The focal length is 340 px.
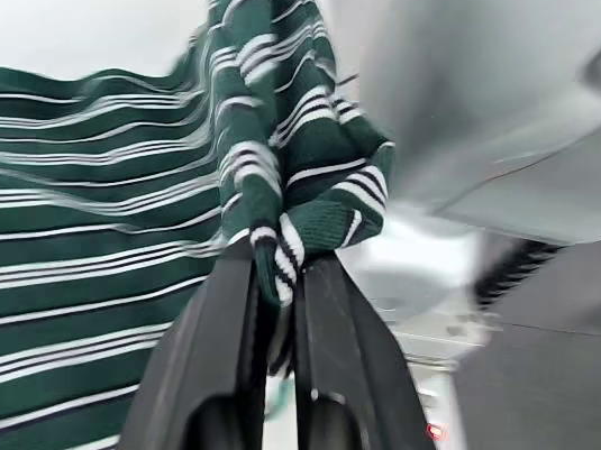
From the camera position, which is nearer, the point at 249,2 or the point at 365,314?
the point at 365,314

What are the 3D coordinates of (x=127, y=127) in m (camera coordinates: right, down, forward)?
(-0.103, -0.058, 0.200)

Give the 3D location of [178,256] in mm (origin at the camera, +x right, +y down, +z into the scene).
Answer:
(-52, 13, 144)

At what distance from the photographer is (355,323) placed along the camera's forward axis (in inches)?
2.48

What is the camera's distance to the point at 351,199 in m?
0.080

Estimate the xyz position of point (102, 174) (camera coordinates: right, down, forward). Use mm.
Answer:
(-108, -28, 184)

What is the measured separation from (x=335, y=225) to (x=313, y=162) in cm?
2.7

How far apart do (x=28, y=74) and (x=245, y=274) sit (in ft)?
0.830

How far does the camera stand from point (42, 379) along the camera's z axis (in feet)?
0.385

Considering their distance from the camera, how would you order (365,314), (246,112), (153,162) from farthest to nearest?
(153,162) > (246,112) > (365,314)

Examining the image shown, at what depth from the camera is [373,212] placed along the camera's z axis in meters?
0.080

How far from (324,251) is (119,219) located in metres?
0.121

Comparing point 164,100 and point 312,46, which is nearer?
point 312,46

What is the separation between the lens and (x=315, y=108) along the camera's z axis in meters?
0.104

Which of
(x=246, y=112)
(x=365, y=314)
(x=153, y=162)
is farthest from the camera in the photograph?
(x=153, y=162)

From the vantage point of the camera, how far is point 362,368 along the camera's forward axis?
0.191ft

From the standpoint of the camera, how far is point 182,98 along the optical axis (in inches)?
8.57

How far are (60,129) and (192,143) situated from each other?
0.081 meters

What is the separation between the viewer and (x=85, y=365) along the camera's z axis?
12.0 centimetres

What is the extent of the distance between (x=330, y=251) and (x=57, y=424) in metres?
0.116

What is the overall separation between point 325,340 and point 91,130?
203 millimetres

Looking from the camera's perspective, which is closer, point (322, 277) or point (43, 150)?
point (322, 277)

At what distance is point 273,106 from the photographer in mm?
106
